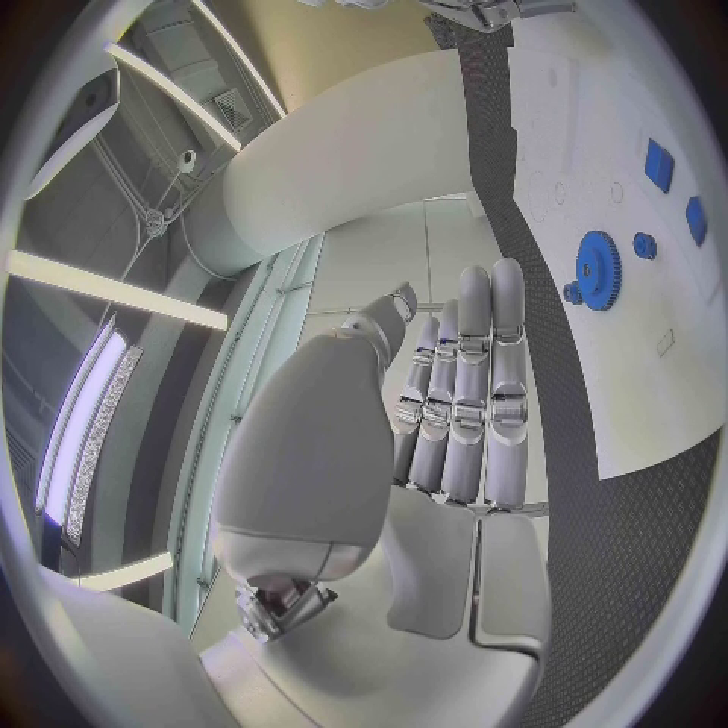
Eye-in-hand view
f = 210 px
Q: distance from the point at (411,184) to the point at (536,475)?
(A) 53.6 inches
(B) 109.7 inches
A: (A) 53.6 inches
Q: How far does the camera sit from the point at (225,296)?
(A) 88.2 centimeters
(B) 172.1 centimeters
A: (B) 172.1 centimeters
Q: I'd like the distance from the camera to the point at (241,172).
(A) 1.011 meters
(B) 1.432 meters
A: (A) 1.011 meters
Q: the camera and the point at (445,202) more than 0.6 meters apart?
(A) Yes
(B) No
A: (A) Yes
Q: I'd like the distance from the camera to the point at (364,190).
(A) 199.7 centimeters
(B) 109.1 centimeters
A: (B) 109.1 centimeters
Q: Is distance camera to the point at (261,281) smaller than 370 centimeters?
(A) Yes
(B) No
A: (A) Yes
